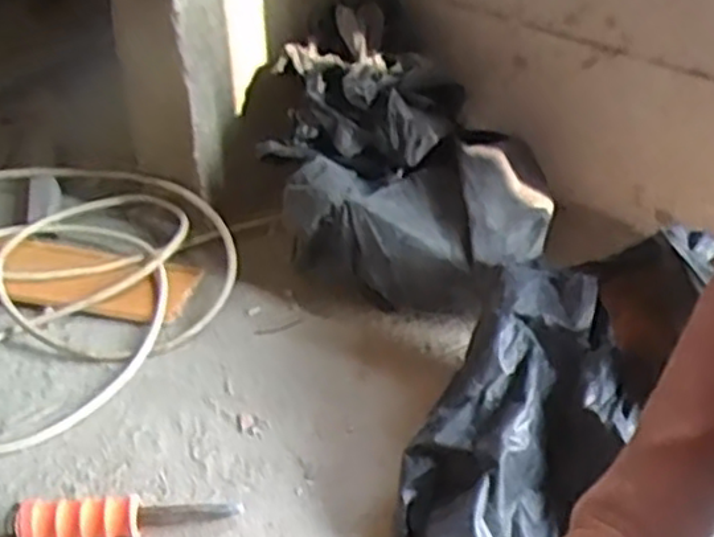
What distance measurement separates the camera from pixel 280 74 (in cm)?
90.8

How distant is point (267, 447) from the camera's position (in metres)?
0.721

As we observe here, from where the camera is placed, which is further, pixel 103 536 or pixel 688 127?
pixel 688 127

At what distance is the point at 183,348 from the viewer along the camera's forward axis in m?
0.815

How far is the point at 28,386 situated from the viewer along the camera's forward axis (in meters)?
0.772

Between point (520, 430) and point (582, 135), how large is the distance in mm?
404

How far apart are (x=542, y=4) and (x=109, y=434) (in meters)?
0.595

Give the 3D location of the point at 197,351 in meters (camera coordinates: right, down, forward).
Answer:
(-0.155, 0.080, 0.814)

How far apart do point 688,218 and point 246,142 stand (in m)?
0.477

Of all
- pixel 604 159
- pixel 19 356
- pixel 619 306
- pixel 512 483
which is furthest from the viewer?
pixel 604 159

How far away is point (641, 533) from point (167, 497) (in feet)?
1.464

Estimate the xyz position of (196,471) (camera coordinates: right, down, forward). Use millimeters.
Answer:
(-134, 169, 697)

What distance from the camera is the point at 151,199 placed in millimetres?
961

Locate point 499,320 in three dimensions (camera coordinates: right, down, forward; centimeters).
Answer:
(11.0, 4.0, 64.7)

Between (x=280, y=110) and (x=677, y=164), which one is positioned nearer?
(x=677, y=164)

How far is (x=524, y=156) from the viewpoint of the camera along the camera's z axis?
94.4cm

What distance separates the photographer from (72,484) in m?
0.682

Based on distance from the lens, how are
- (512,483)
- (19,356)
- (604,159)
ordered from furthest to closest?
(604,159)
(19,356)
(512,483)

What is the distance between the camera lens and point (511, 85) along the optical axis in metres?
0.923

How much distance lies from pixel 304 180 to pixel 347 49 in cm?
16.1

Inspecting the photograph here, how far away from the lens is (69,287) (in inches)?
33.85

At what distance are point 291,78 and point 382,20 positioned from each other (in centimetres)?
12.0

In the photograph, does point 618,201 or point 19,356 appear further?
point 618,201
